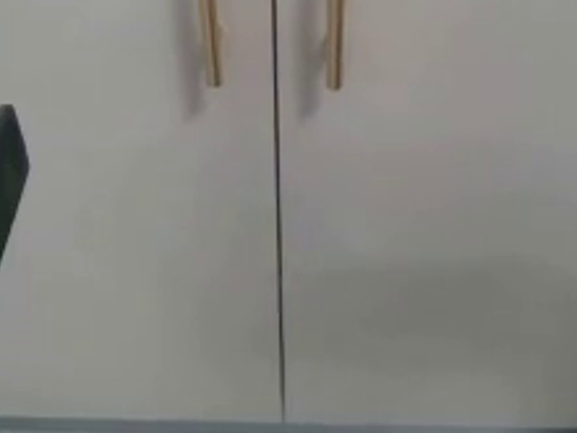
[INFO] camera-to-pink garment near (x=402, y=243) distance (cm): Pink garment not visible
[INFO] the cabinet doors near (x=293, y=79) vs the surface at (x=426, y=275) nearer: cabinet doors near (x=293, y=79)
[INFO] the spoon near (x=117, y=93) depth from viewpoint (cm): Can't see any spoon
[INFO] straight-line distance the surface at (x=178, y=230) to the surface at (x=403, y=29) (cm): 25.6
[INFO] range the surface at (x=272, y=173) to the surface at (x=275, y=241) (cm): 7.5
